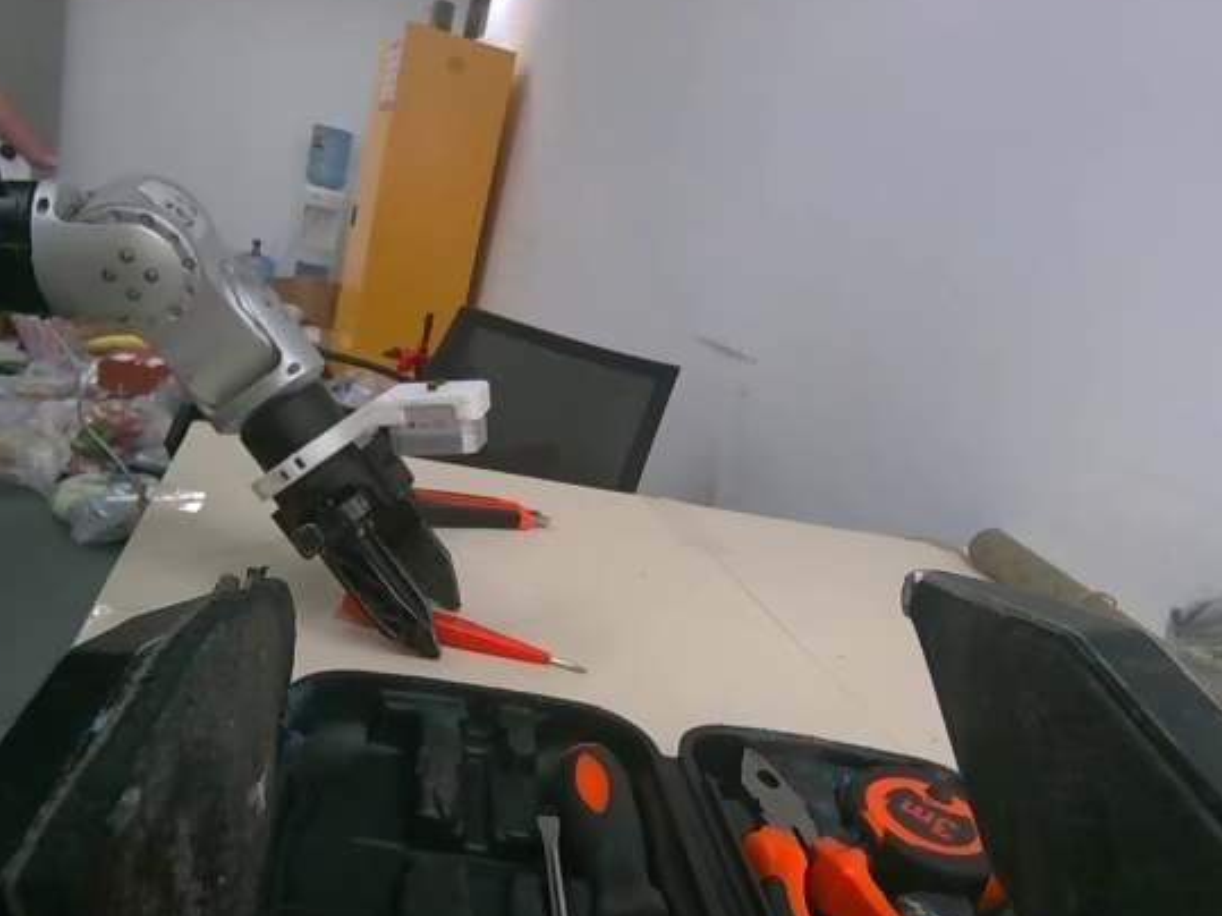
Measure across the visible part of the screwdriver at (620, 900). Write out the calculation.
Real size ~ 2.1 cm
Opposite edges: (594, 909), (657, 890)
Size in pixels = sqrt((657 - 594)**2 + (909 - 890)**2) = 66 px
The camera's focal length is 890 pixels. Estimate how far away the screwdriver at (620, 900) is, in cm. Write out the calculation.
Distance from the camera = focal length * real size / size in pixels = 890 * 2.1 / 66 = 28.3 cm
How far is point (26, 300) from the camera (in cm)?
36.5
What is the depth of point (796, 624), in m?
0.585
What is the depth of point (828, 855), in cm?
29.9
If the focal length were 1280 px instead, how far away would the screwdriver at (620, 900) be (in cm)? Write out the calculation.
Distance from the camera = focal length * real size / size in pixels = 1280 * 2.1 / 66 = 40.7 cm
